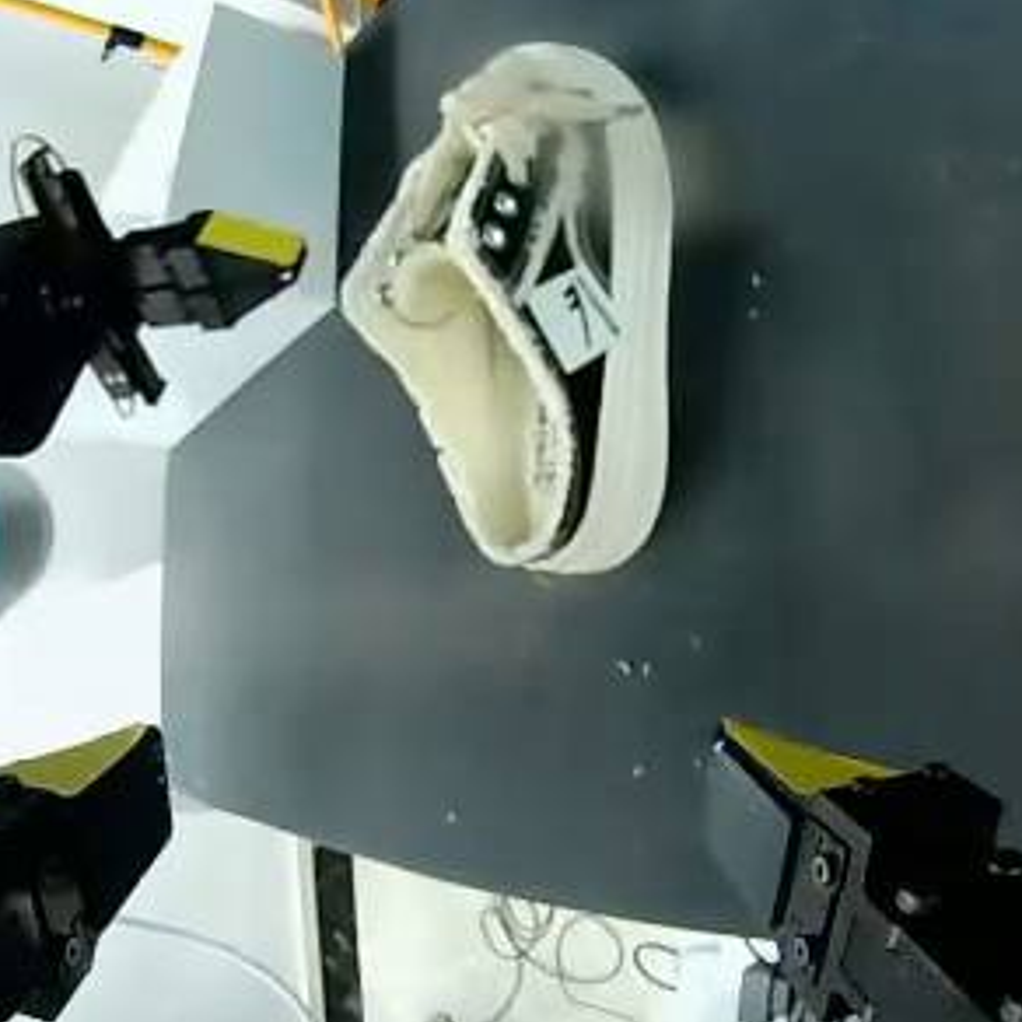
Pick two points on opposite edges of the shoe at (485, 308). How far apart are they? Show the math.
Real size: about 13.6 cm
Opposite edges: (341, 306), (666, 311)
Apparent size = sqrt((666 - 341)^2 + (311 - 306)^2) = 325 px
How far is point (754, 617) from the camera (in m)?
0.248
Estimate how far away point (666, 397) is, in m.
0.288
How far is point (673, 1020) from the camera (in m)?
0.930
